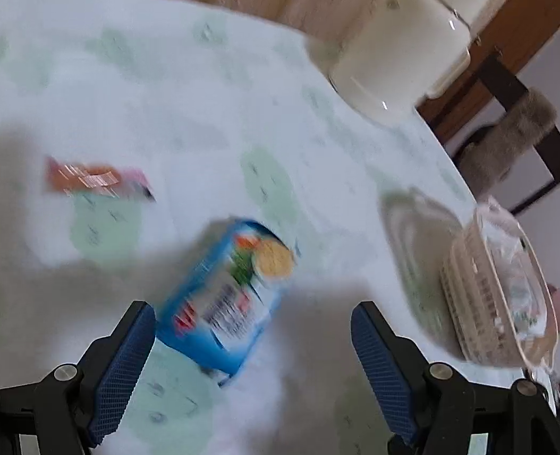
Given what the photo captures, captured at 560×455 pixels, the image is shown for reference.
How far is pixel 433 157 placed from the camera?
17.82 inches

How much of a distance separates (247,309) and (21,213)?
0.139 metres

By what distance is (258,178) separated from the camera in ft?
0.801

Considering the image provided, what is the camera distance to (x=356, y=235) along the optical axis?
0.266 m

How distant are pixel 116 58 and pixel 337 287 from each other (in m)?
0.267

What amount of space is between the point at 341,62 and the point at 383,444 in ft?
1.383

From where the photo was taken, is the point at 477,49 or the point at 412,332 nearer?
the point at 412,332

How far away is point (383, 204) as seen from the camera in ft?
1.020

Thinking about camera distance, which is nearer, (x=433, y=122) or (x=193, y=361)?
(x=193, y=361)

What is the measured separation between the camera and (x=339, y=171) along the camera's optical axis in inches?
11.87

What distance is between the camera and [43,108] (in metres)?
0.177

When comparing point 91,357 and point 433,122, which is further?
point 433,122

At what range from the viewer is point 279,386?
0.557ft

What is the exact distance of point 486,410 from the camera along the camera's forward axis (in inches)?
2.68

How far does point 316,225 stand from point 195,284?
4.66 inches

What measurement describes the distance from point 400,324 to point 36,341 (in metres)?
0.245

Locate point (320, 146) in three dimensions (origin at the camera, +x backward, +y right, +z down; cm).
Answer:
(-30.7, 4.0, -7.7)

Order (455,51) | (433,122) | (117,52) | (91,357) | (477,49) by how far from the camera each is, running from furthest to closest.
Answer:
(477,49) → (433,122) → (455,51) → (117,52) → (91,357)

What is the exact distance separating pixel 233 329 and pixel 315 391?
0.070 m

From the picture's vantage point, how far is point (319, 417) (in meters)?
0.170

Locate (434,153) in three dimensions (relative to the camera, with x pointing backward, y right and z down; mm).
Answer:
(-468, 247, -115)

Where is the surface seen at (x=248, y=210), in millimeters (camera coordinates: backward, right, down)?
(-224, -21, -12)

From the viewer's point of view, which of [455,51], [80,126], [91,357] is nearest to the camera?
[91,357]
